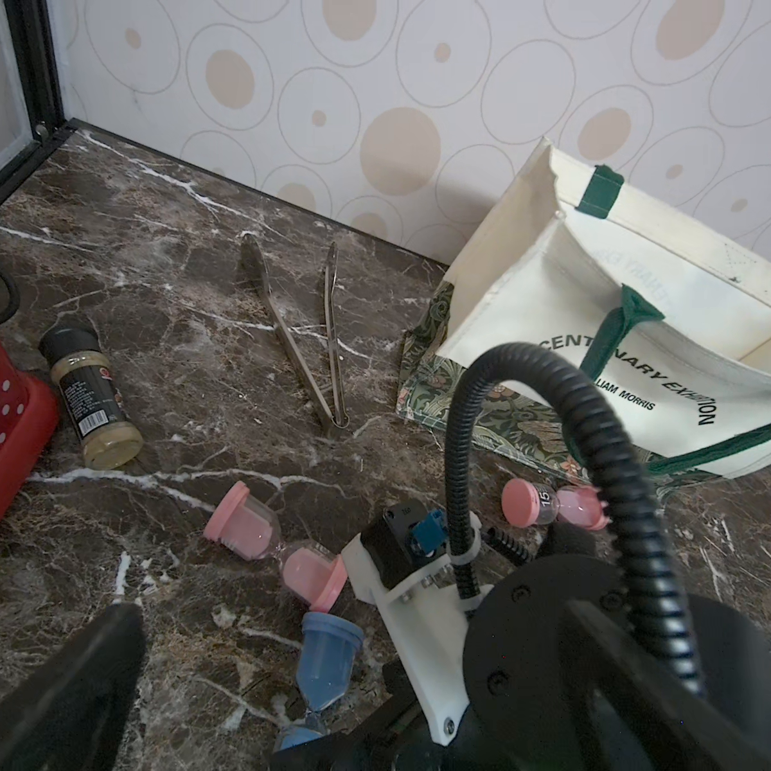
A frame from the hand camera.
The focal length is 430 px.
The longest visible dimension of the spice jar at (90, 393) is 11.3 cm.
